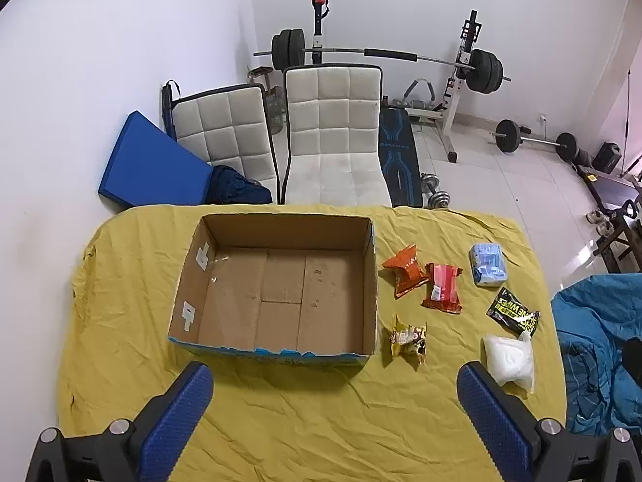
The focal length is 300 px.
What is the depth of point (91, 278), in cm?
53.5
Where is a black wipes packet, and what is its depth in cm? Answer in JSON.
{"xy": [514, 310], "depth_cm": 53.5}
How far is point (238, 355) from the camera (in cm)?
45.9
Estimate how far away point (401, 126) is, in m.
1.703
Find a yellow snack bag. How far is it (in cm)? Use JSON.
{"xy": [409, 340], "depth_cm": 47.9}
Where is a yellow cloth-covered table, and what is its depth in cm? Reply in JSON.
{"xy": [284, 430], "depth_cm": 44.0}
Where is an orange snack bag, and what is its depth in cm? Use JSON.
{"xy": [403, 268], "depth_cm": 55.4}
